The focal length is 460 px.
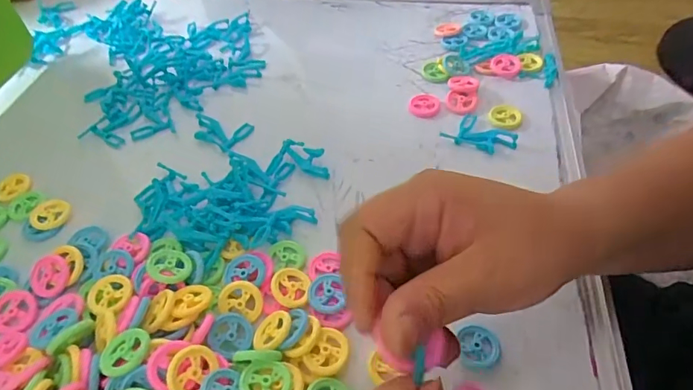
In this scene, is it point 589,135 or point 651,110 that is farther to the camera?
point 589,135

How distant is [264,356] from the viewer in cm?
27.8

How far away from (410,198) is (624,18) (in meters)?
1.55

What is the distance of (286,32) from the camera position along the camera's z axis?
54.8cm

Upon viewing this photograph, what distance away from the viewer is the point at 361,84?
1.605ft

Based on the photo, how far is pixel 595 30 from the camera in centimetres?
139.3

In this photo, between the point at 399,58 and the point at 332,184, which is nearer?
the point at 332,184

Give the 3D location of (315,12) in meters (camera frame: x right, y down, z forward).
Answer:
(-0.039, -0.231, 0.579)

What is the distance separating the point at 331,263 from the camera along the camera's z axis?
33.6 cm

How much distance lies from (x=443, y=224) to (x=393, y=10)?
0.44 m

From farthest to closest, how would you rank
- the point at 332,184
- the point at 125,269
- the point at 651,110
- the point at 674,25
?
the point at 674,25, the point at 651,110, the point at 332,184, the point at 125,269

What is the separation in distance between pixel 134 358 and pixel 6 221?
210 millimetres

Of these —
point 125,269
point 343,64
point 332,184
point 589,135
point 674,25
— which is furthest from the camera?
point 674,25

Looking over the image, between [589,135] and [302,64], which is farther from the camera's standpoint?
[589,135]

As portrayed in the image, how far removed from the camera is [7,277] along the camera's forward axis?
34.1 cm

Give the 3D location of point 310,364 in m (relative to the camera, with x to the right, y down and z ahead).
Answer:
(-0.022, 0.105, 0.284)

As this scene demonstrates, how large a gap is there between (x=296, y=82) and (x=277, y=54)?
5.1cm

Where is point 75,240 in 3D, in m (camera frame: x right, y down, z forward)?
(-0.209, 0.035, 0.353)

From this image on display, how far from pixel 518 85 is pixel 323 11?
0.27 m

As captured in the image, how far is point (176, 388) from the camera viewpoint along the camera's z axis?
0.26m

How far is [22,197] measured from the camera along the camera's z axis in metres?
0.40

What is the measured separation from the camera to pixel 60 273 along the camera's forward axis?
1.081 feet

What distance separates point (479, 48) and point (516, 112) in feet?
0.34
